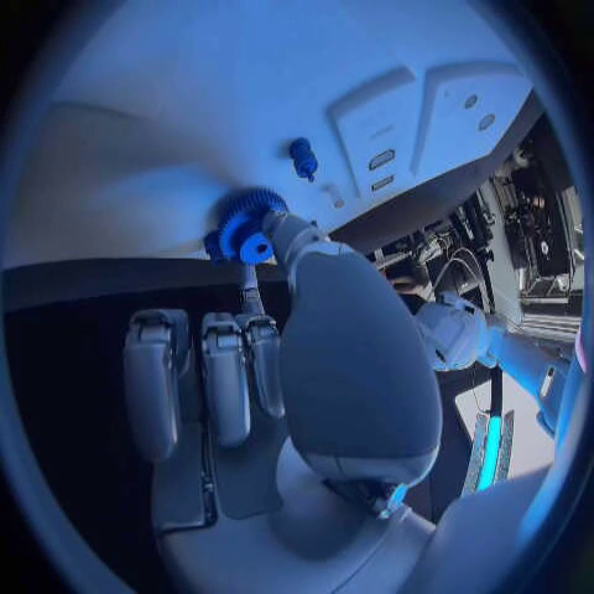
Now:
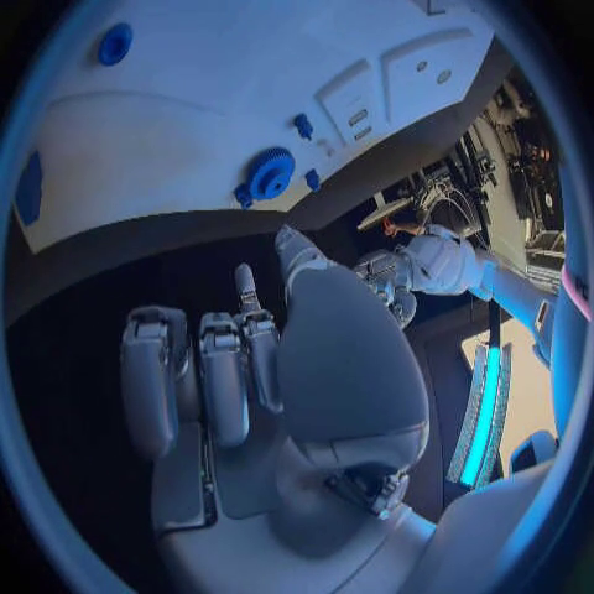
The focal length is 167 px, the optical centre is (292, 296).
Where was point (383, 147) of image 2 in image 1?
[397, 203]
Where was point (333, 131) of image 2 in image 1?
[345, 173]
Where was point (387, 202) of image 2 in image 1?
[386, 255]
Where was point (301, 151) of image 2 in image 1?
[297, 196]
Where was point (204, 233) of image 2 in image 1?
[175, 278]
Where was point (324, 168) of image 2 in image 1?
[327, 221]
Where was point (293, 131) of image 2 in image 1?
[287, 166]
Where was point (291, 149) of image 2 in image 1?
[282, 192]
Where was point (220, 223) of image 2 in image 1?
[194, 270]
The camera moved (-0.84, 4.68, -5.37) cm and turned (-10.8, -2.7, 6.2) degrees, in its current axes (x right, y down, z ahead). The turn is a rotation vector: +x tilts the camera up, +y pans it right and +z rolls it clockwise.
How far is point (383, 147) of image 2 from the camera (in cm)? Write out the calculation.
In image 1: (397, 203)
Lens distortion: too large to triangulate
Depth by eye ≈ 23.0 cm
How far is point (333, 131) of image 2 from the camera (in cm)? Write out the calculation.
In image 1: (345, 173)
Lens distortion: too large to triangulate
Depth by eye ≈ 15.8 cm
